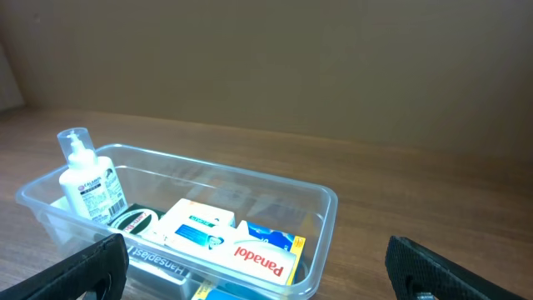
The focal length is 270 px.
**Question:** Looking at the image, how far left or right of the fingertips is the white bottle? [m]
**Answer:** Approximately 0.20 m left.

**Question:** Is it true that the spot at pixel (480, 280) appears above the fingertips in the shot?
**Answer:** No.

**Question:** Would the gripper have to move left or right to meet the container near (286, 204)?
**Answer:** Pretty sure it's right.

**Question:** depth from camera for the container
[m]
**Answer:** The container sits about 0.31 m away.

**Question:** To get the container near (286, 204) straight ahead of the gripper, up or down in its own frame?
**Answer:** It's down.

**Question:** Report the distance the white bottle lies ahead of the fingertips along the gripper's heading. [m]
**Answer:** 0.19 m ahead.

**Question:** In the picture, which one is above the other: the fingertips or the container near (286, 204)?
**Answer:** In the picture, the container near (286, 204) is above the fingertips.

